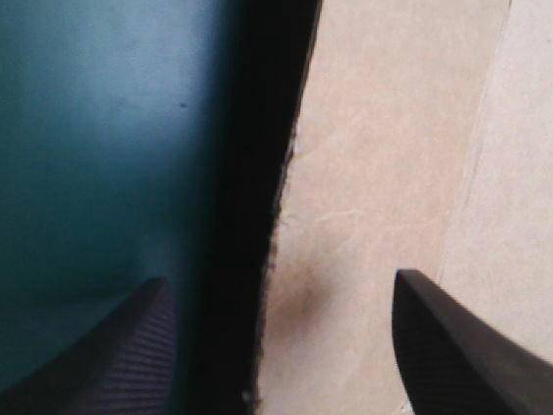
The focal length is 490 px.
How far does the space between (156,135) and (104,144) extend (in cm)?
1.3

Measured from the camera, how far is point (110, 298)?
0.136m

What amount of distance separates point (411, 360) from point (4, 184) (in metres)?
0.101

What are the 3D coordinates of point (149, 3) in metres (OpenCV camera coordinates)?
(-0.031, -0.049, 0.116)

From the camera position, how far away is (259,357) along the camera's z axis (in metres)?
0.122

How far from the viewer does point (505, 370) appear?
0.248 ft

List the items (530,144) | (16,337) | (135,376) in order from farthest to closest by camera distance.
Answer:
(530,144) → (16,337) → (135,376)

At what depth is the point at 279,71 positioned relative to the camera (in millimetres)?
136

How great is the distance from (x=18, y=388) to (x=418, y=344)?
0.238ft

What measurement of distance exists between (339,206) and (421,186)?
0.043m

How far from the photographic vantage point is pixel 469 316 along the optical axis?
94mm

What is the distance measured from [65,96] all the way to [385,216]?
0.093 meters

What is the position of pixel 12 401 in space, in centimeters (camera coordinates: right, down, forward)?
(-3.7, 2.7, 7.1)

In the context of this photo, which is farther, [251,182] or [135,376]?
[251,182]

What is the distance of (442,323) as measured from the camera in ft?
0.298

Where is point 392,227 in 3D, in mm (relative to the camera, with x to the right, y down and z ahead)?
(36, 6, 151)

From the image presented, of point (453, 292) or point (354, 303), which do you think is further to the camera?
point (453, 292)

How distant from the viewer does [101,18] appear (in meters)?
0.113

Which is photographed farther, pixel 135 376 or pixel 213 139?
pixel 213 139

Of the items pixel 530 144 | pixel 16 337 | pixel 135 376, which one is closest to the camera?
pixel 135 376

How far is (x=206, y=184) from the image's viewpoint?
0.137 m

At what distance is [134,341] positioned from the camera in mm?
92

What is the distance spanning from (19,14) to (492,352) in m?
0.115
